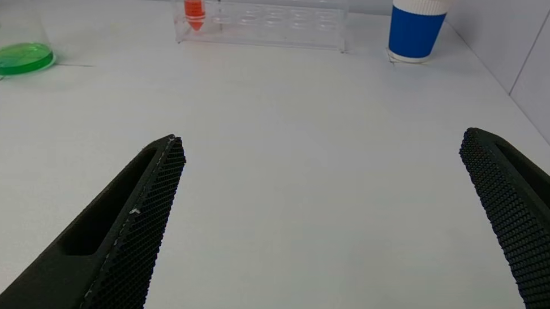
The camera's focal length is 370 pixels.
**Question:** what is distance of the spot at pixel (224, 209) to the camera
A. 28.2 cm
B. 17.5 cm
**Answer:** A

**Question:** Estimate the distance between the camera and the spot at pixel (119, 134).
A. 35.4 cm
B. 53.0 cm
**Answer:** A

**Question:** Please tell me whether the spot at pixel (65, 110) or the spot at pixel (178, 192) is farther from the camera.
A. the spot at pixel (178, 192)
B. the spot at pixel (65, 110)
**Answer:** B

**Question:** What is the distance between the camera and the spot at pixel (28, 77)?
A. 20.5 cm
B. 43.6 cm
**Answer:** B

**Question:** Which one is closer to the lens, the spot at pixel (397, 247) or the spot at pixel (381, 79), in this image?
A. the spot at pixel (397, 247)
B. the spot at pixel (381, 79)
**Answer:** A

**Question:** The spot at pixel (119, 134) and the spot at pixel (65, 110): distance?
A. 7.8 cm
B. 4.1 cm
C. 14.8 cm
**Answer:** A

